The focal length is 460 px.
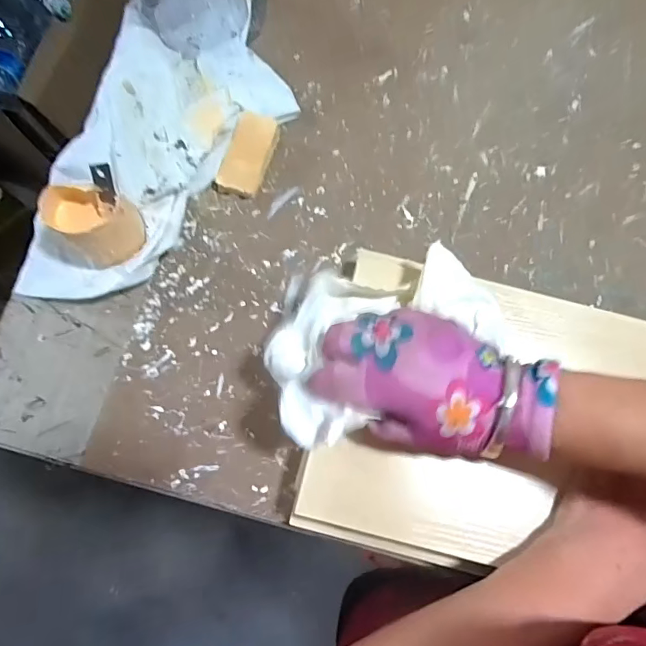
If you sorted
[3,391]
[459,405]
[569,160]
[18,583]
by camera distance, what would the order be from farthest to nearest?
[18,583]
[569,160]
[3,391]
[459,405]

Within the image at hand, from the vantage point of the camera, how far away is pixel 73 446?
0.383m

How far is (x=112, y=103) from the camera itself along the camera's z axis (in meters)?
0.428

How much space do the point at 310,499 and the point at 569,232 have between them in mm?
330

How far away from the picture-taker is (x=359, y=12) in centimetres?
48.8

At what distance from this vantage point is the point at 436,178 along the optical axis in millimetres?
434

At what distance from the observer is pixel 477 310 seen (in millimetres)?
317

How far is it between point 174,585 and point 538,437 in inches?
52.35

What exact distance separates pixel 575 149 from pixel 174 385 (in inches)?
17.02

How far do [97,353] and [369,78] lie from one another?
368 mm

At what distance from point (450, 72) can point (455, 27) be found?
56mm

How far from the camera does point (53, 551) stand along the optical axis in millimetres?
1258

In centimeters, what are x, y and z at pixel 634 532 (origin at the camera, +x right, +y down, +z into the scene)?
(19.4, 13.0, 27.6)

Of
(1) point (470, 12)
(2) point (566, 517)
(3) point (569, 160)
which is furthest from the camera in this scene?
(1) point (470, 12)

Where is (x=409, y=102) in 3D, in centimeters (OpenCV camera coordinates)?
(8.6, -21.8, 45.7)

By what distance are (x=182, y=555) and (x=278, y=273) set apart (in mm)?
1171

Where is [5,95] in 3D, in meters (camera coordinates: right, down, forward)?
(-0.675, -0.483, 1.003)

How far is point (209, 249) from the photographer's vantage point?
0.417 m

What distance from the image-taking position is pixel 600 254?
415 mm

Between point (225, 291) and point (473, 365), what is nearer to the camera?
point (473, 365)

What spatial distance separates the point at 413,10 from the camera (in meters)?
0.487

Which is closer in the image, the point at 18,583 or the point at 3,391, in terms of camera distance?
the point at 3,391

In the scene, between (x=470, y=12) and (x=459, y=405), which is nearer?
(x=459, y=405)
